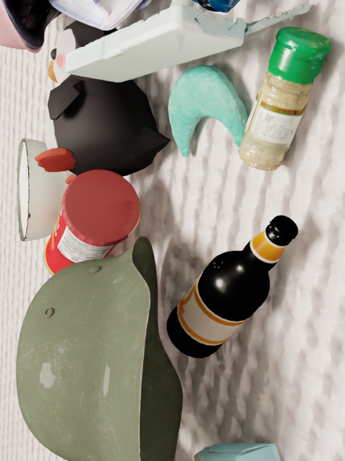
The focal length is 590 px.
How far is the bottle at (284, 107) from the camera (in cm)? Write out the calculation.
Opposite edges: (308, 29), (260, 170)
Physical span across the view: about 12.0 cm
Apparent span = sqrt((308 - 260)^2 + (170 - 29)^2) = 149 px
Distance = focal length * physical span / apparent span = 590 * 12.0 / 149 = 47.5 cm
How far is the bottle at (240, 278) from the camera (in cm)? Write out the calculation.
Opposite edges: (292, 220), (176, 348)
Physical span across the view: about 15.8 cm
Apparent span = sqrt((292 - 176)^2 + (348 - 220)^2) = 173 px
Distance = focal length * physical span / apparent span = 590 * 15.8 / 173 = 53.9 cm
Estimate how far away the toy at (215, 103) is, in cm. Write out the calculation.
Opposite edges: (187, 69), (187, 156)
Physical span across the view: about 8.5 cm
Apparent span = 156 - 69 = 87 px
Distance = focal length * physical span / apparent span = 590 * 8.5 / 87 = 57.6 cm
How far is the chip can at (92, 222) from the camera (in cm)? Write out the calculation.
Opposite edges: (92, 170), (92, 259)
Physical span across the view: about 11.1 cm
Apparent span = 259 - 170 = 89 px
Distance = focal length * physical span / apparent span = 590 * 11.1 / 89 = 73.6 cm
